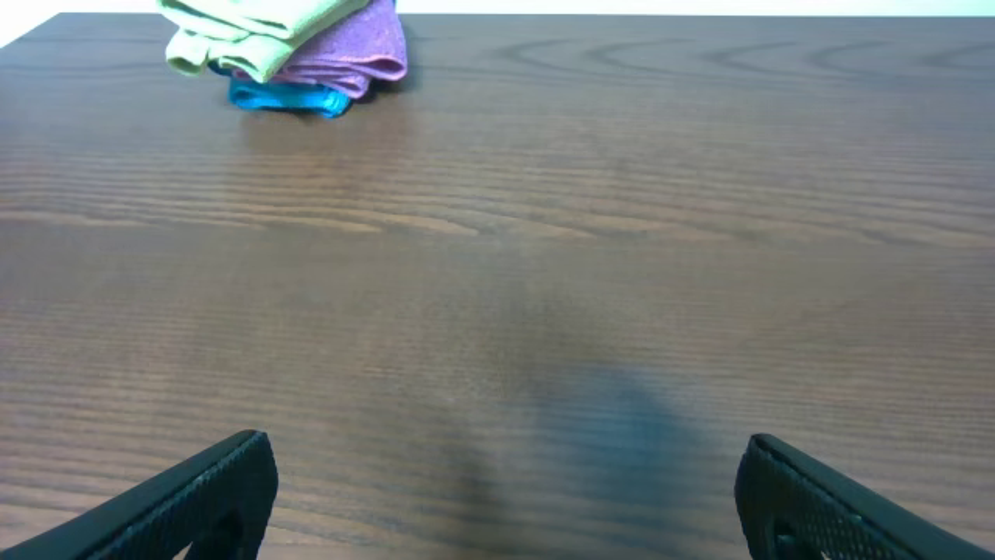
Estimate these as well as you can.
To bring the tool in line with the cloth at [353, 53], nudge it left.
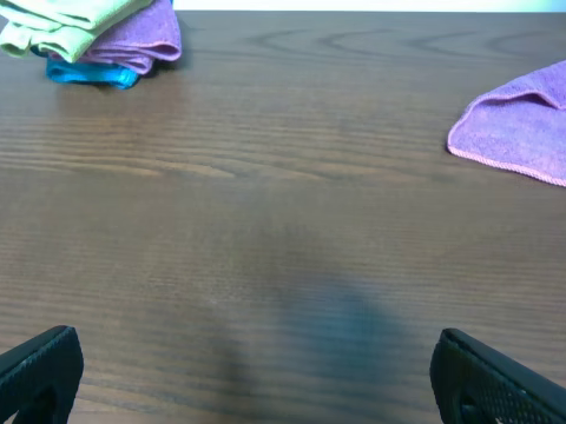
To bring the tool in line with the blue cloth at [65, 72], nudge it left.
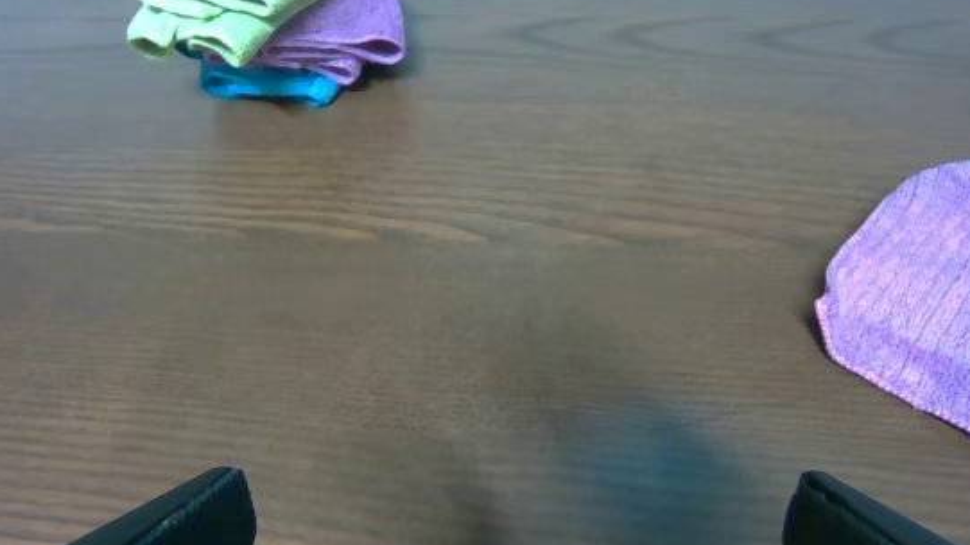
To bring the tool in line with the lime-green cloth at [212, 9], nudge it left.
